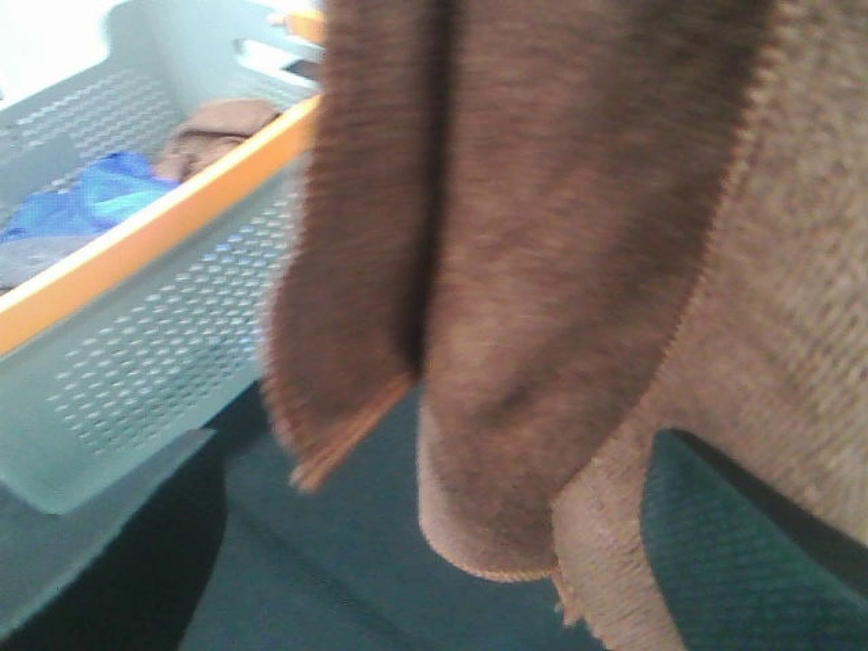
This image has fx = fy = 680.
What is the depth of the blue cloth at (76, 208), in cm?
52.7
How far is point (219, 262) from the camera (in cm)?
41.5
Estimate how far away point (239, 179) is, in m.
0.399
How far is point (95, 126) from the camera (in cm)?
57.8
